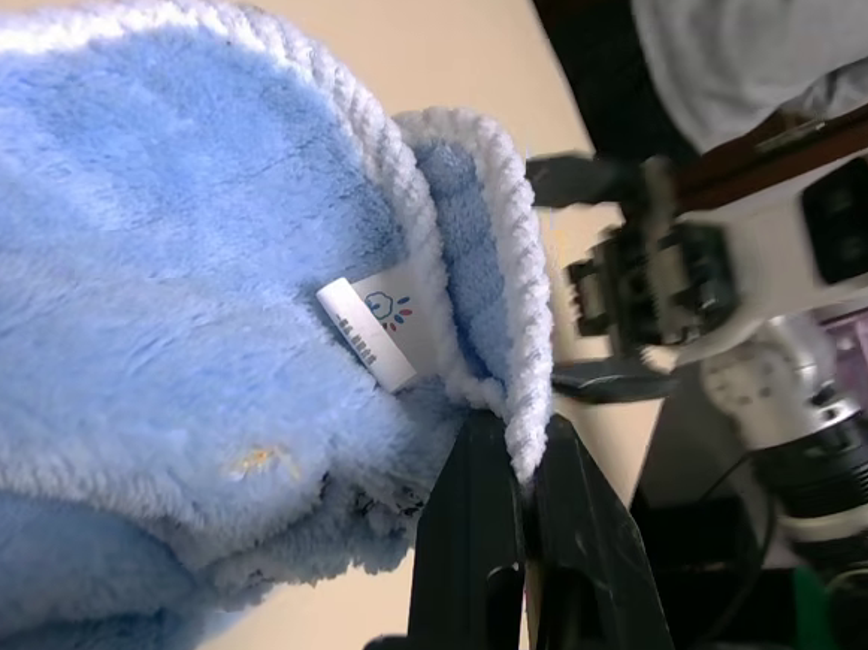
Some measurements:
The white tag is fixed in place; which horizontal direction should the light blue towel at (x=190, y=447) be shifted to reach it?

Right

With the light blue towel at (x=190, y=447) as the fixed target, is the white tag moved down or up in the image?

Down

